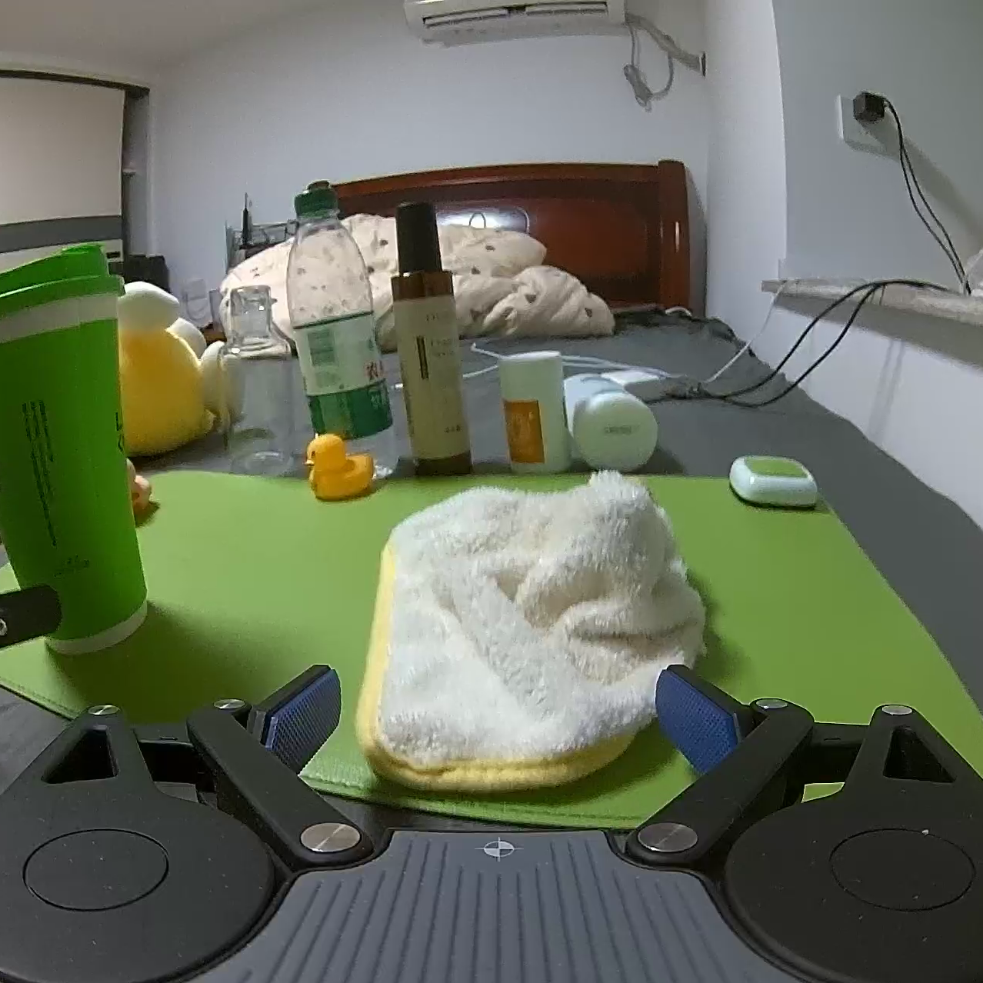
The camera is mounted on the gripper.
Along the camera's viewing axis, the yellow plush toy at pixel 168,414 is 47.3 cm out.
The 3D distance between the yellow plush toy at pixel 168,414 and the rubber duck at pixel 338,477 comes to 24.4 cm.
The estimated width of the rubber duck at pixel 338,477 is 4.4 cm.
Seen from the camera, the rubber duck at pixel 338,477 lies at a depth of 36.9 cm.
